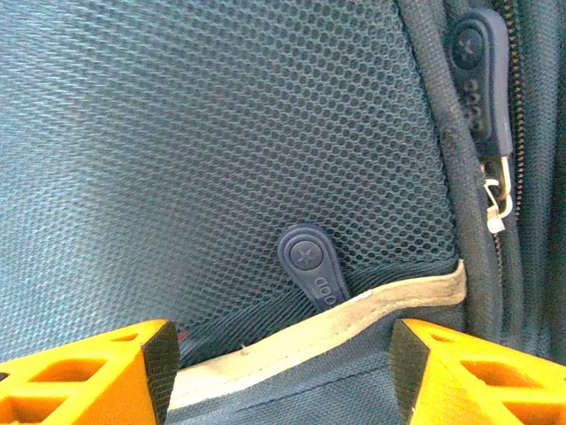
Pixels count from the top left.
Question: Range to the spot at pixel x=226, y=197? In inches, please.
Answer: Roughly 3.4 inches.

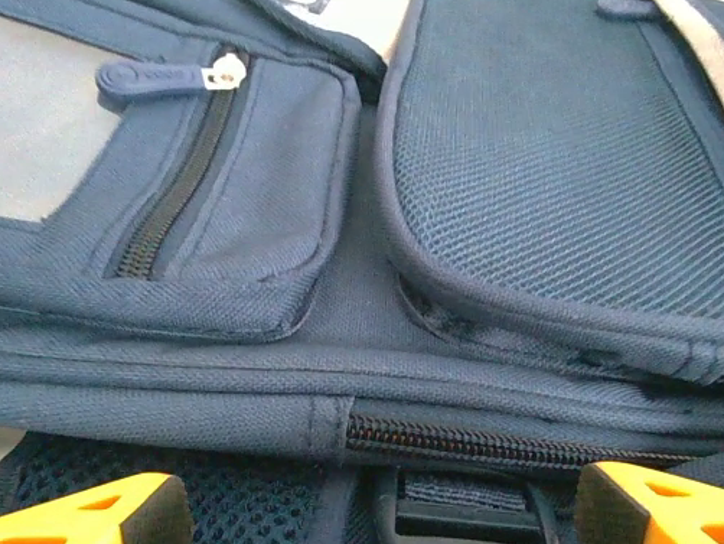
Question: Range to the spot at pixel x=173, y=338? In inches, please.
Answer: Roughly 5.1 inches.

